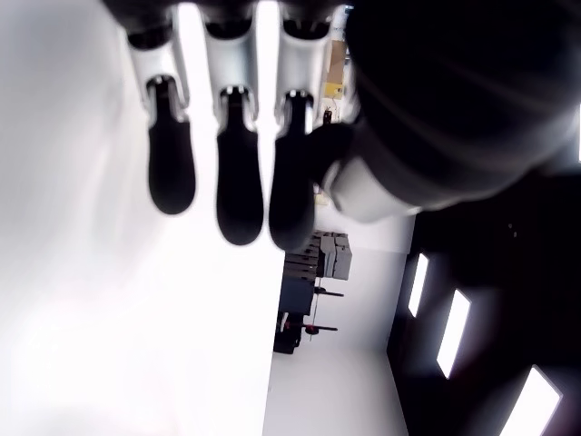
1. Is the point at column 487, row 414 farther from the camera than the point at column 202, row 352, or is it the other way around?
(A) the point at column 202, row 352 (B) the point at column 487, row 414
B
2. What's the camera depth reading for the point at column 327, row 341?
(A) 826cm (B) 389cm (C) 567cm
B
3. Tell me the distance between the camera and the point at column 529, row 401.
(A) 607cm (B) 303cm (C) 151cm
C
